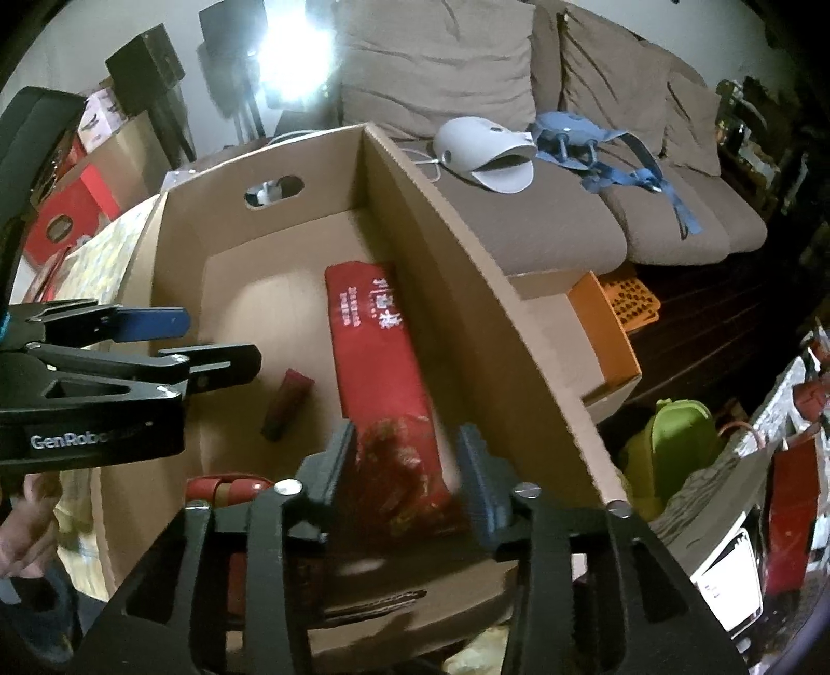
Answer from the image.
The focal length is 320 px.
To hold on to the part of the cardboard box at <243, 268> with a single half-width crop, which side should I cut away, right or left?
Right.
Which vertical edge of the frame is not the closest one to the cardboard box at <243, 268>, left or right?
Right.
